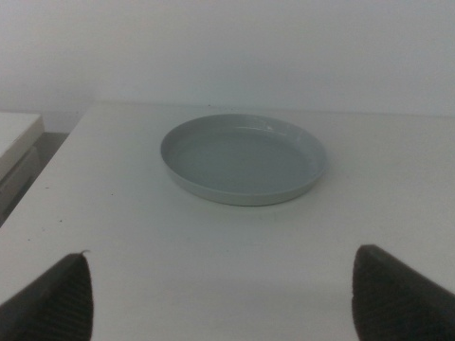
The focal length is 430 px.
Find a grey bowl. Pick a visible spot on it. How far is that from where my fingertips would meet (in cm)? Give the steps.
Where the fingertips would meet: at (226, 275), depth ≈ 11.9 cm
Grey bowl: at (245, 160), depth ≈ 48.3 cm
Forward = object depth − fingertip depth = 48.3 − 11.9 = 36.4 cm
Right of the fingertips ≈ 3.2 cm
Down from the fingertips ≈ -4.2 cm
Total distance = √(forward² + right² + down²) = √(36.4² + 3.2² + (-4.2)²) = 36.8 cm
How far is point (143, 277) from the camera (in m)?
0.330
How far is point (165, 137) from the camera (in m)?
0.483
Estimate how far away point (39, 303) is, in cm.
8.8
